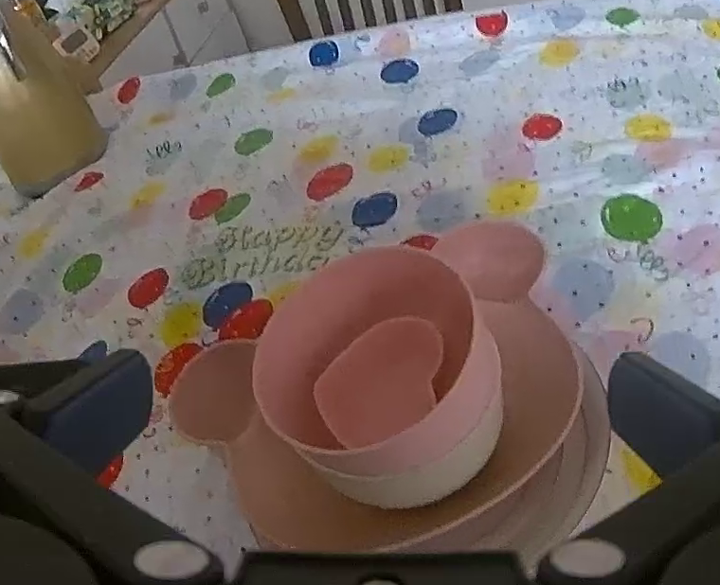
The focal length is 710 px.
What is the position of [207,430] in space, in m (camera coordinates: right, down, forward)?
(-0.090, 0.084, 0.411)

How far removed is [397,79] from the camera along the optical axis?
0.765 meters

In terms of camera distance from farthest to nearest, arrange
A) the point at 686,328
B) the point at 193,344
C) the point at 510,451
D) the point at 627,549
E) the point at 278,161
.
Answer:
the point at 278,161 > the point at 193,344 > the point at 686,328 > the point at 510,451 > the point at 627,549

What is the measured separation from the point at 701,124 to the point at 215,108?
1.866 ft

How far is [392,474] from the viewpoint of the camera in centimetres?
32.1

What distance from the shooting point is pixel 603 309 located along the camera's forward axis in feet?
1.466

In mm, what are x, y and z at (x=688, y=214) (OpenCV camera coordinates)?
(242, -52, 480)

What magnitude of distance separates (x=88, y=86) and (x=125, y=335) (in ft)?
2.094

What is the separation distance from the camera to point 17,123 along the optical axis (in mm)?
760

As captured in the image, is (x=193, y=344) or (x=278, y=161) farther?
(x=278, y=161)

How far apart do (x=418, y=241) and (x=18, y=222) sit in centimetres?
50.4

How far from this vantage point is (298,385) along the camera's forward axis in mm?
362

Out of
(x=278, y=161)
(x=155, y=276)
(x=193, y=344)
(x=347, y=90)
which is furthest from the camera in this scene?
(x=347, y=90)

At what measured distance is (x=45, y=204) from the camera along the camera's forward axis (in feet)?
2.543

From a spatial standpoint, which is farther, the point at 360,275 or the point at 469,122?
the point at 469,122

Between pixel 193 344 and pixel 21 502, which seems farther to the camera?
pixel 193 344

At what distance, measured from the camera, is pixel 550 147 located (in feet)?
1.931

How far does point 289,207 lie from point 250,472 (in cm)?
31.3

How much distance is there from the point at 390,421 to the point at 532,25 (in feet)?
1.944

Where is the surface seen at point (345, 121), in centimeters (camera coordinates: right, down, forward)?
(-1.6, -17.8, 72.3)

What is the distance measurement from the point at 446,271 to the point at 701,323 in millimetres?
194

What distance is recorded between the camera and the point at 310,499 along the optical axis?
365mm

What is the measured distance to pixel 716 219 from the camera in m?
0.466
